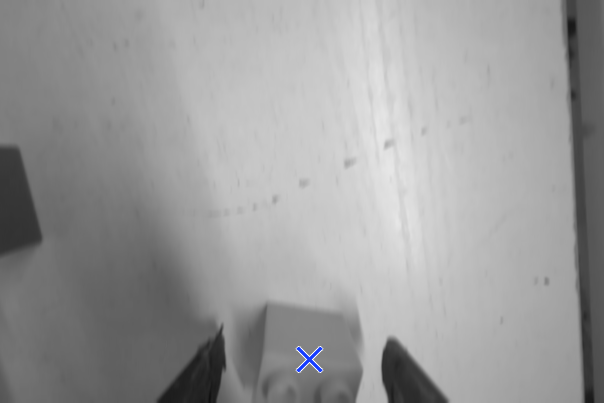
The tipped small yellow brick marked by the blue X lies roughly 2 cm from the fingertips.
